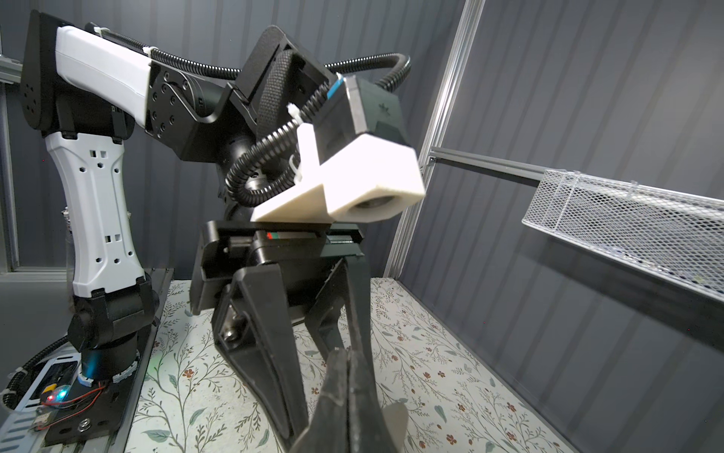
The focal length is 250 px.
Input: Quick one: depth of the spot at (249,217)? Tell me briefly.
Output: Looking through the camera, the spot at (249,217) is about 15.4 cm away.
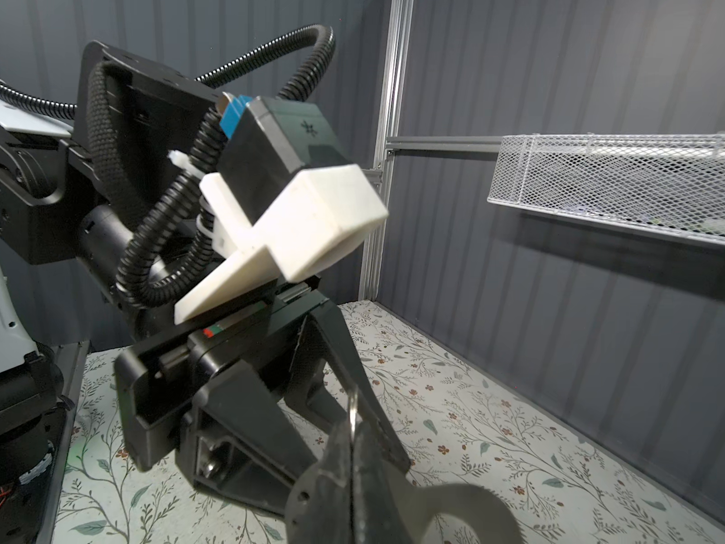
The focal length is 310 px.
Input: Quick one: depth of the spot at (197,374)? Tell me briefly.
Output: Looking through the camera, the spot at (197,374) is about 11.7 cm away.
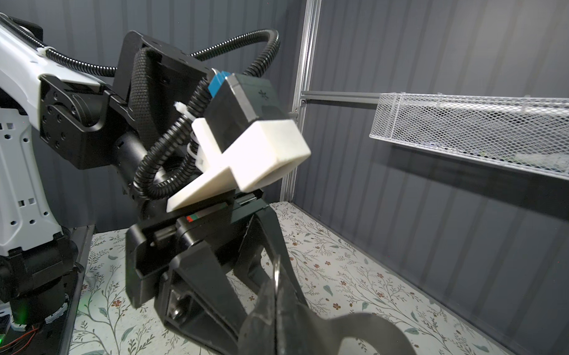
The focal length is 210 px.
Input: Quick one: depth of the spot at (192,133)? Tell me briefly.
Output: Looking through the camera, the spot at (192,133) is about 11.8 cm away.
